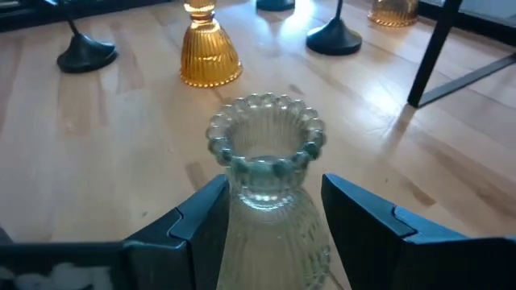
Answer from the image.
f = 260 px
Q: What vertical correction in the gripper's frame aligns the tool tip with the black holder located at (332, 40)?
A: Shift 60 millimeters up.
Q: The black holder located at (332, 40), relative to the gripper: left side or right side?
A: Right.
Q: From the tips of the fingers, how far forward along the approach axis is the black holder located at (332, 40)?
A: 232 millimeters along the approach axis.
